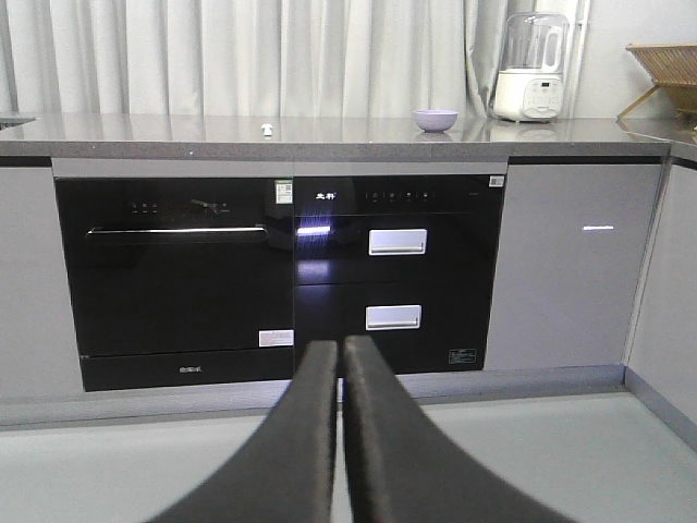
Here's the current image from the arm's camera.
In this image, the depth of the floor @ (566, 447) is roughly 5.0 ft.
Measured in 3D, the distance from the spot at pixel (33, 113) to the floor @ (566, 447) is 6.4 ft.
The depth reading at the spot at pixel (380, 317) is 5.2 ft.
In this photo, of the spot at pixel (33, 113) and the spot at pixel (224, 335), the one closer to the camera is the spot at pixel (224, 335).
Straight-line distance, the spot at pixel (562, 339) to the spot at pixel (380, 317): 1.9 ft.
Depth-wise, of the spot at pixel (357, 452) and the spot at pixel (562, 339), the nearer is the spot at pixel (357, 452).
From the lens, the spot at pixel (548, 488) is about 4.4 ft away.
